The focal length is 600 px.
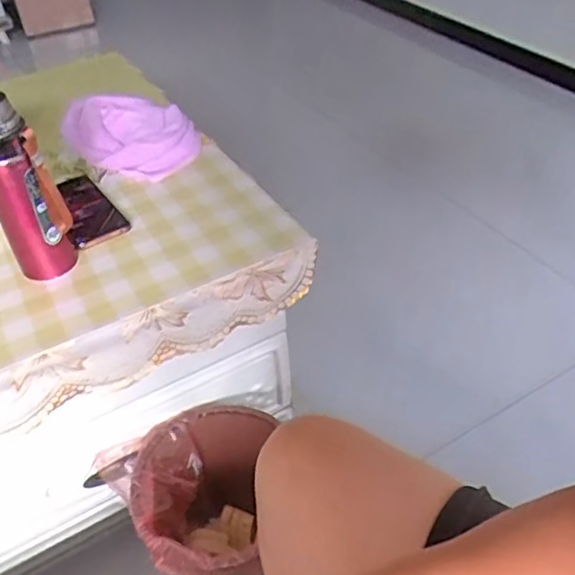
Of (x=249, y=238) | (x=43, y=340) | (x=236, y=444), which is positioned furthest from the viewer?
(x=236, y=444)

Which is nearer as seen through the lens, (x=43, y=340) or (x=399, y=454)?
(x=399, y=454)

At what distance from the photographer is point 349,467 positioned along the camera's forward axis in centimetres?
55.0

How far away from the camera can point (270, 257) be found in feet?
2.489

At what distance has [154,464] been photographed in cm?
81.7

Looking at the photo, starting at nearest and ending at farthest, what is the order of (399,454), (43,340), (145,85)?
(399,454) → (43,340) → (145,85)

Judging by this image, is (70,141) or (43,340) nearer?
(43,340)

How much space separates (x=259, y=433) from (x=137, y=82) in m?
0.698

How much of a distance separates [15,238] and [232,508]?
20.45 inches

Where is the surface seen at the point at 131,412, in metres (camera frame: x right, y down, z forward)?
(-0.227, 0.182, 0.872)

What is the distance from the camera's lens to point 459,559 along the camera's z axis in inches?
10.76

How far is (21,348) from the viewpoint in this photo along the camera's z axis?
0.642 m

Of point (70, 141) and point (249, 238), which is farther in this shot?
point (70, 141)

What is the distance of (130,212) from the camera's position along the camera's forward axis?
2.691 ft

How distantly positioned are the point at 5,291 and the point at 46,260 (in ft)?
0.202

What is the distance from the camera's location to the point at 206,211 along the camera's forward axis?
0.830 m

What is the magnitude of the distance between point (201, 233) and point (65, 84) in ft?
2.176

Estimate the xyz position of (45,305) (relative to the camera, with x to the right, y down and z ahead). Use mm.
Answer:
(-281, 21, 696)

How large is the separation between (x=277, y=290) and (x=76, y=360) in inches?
10.36

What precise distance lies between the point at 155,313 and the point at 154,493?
0.250 meters

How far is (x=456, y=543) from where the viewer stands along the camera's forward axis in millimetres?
288

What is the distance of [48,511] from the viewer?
0.852 meters

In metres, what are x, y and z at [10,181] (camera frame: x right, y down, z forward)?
(-0.301, -0.115, 0.652)
